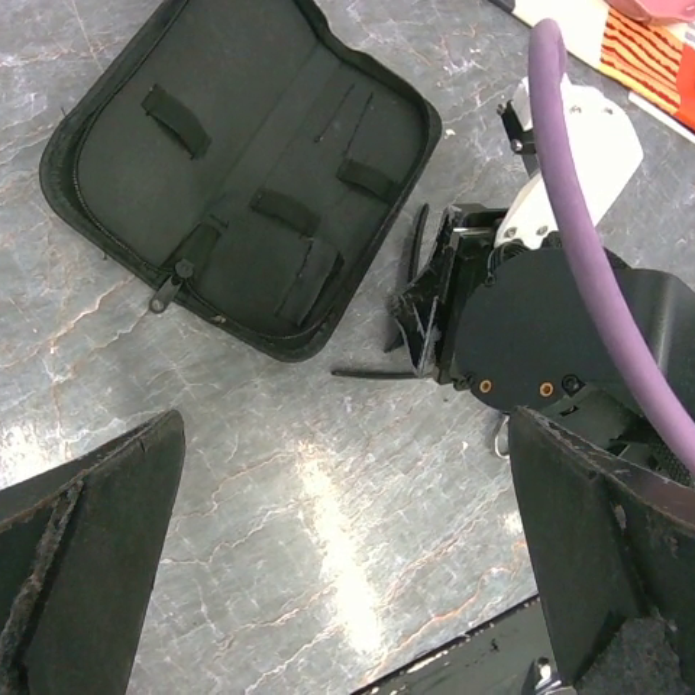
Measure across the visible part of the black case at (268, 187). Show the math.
Real size ≈ 18.4 cm
Opposite edges: (118, 58), (365, 270)
Size in pixels = √((365 - 118)² + (270 - 58)²) = 326 px
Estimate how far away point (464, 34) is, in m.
0.441
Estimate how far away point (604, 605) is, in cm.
9.3
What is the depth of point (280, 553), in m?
0.352
